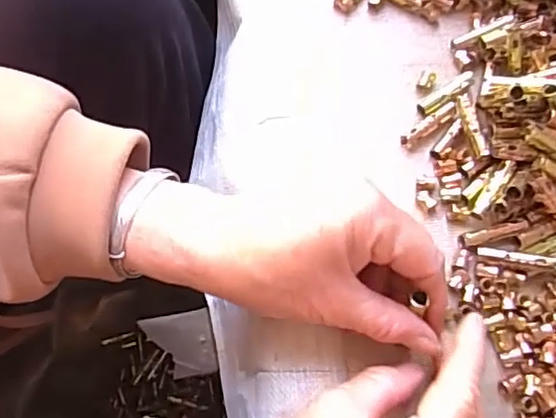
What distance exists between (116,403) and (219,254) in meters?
0.40

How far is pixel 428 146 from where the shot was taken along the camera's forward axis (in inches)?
13.93

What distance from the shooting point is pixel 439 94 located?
36.2 centimetres

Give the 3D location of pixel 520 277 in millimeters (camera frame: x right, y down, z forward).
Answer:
(131, 37, 331)

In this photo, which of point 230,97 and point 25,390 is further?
point 25,390

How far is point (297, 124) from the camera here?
35.2 centimetres

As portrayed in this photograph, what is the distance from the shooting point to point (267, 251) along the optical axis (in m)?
0.27

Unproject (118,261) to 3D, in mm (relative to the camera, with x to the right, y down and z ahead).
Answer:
(-75, 25, 283)

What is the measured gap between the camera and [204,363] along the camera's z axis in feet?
1.21

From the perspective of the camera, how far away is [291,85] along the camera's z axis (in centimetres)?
36.0

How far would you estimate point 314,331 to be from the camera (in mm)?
322

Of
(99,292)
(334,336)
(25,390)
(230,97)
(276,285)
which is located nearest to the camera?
(276,285)

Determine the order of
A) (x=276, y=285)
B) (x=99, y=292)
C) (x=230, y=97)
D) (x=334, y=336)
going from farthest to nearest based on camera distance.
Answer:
(x=99, y=292), (x=230, y=97), (x=334, y=336), (x=276, y=285)

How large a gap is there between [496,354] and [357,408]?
9.6 centimetres

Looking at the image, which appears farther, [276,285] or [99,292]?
[99,292]

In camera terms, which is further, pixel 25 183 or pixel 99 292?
pixel 99 292

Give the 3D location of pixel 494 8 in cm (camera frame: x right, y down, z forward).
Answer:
(13.6, -12.7, 37.9)

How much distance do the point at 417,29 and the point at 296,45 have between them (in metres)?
0.08

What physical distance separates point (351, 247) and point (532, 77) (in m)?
0.17

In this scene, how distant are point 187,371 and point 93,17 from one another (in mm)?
213

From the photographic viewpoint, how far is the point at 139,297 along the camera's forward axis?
2.074 ft

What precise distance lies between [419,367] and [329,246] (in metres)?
0.09

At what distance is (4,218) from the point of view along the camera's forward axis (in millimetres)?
269
